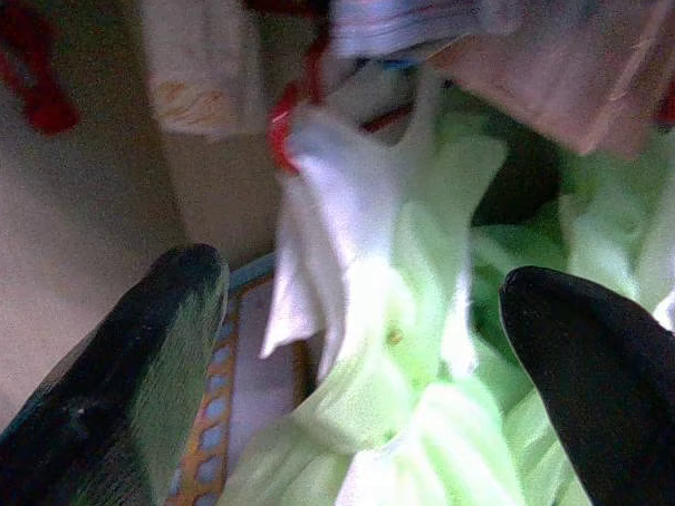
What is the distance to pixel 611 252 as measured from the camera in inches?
11.12

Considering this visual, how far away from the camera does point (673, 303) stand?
262 millimetres

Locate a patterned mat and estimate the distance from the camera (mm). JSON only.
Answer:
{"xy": [231, 405], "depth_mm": 586}

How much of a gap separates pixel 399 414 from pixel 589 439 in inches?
8.45

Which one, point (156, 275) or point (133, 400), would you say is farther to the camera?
point (156, 275)

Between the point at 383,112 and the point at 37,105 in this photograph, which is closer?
the point at 383,112

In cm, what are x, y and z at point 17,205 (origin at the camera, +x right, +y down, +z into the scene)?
(-27.2, -4.0, 38.4)

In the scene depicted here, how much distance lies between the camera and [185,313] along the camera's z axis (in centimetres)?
7.6

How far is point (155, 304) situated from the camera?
0.072m

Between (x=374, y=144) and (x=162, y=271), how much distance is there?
174 mm

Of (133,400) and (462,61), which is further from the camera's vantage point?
(462,61)

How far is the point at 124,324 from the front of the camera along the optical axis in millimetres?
67

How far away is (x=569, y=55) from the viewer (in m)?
0.152

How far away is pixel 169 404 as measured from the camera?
71 millimetres

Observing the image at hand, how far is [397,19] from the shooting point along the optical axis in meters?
0.133

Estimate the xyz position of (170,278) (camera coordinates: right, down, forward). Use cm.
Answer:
(-3.0, 0.5, 8.1)

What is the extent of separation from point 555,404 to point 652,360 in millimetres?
27

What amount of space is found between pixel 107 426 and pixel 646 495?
7.2 cm
